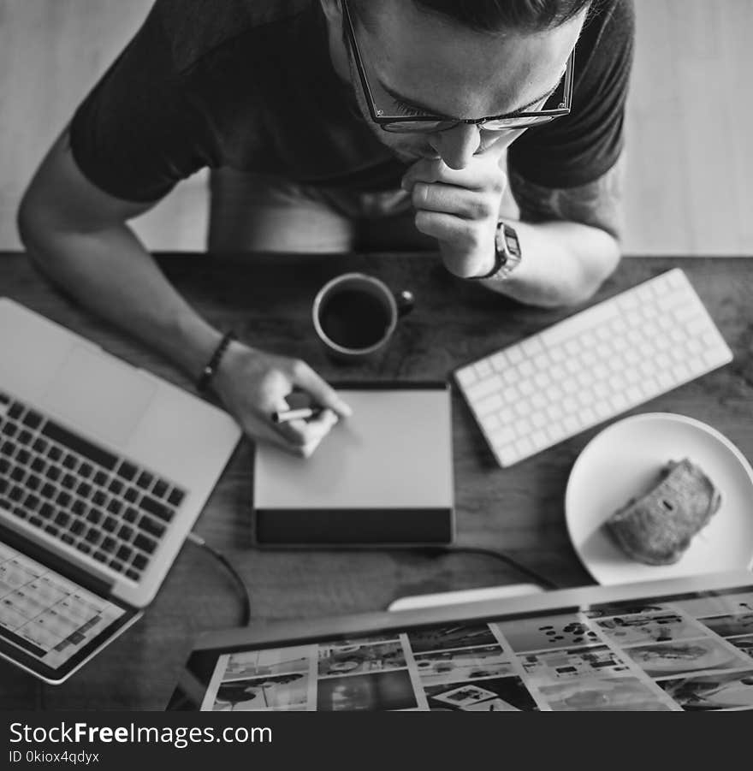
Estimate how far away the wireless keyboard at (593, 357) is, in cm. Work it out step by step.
Edges: (476, 421), (709, 313)
True size ≈ 30.0 cm
Size in pixels = √((709 − 476)² + (421 − 313)²) = 257 px
Focal length ≈ 750 px
Distance = focal length × true size / size in pixels = 750 × 30.0 / 257 = 87.5 cm
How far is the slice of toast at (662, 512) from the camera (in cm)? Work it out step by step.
Edges: (625, 557), (709, 478)
True size ≈ 12.5 cm
Size in pixels = √((709 − 625)² + (557 − 478)²) = 115 px
Distance = focal length × true size / size in pixels = 750 × 12.5 / 115 = 81.5 cm
